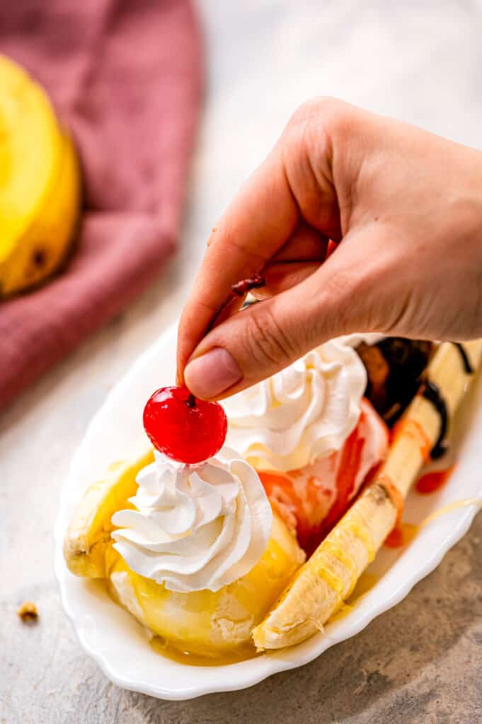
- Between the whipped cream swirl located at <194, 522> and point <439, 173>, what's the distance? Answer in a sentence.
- Measured point to point, the whipped cream swirl located at <194, 522> and point <439, 173> are 11.8 centimeters apart.
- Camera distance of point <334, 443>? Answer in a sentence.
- The estimated depth of point <334, 443> from the camera is 37.3 centimeters.
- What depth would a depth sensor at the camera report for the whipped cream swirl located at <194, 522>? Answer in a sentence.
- The estimated depth of the whipped cream swirl located at <194, 522> from the camera is 33.9 centimeters.
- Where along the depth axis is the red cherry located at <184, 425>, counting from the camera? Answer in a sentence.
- Looking through the camera, the red cherry located at <184, 425> is about 32.8 centimeters away.
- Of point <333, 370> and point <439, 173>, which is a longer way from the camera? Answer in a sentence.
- Of point <333, 370> and point <439, 173>, the one with the larger depth is point <333, 370>.
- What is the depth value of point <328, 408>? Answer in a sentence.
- The camera's distance to point <328, 408> comes out to 37.6 centimeters.
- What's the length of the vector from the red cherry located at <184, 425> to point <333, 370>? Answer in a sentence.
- The red cherry located at <184, 425> and point <333, 370> sit about 6.8 centimeters from each other.
